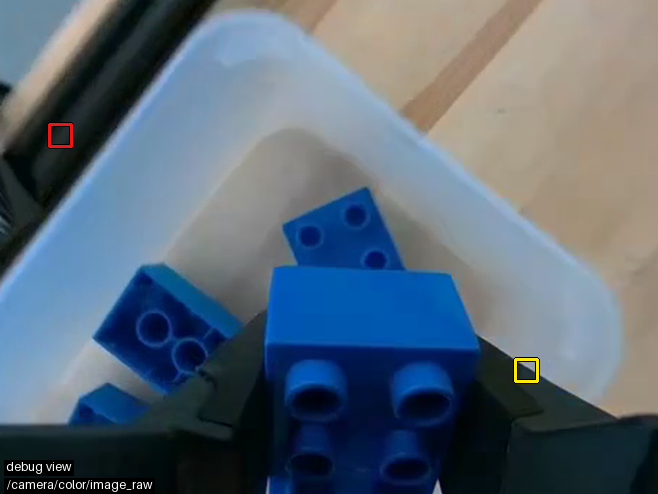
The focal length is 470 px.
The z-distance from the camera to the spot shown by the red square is 7 inches.
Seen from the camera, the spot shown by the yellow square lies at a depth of 3 inches.
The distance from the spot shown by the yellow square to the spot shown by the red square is 7 inches.
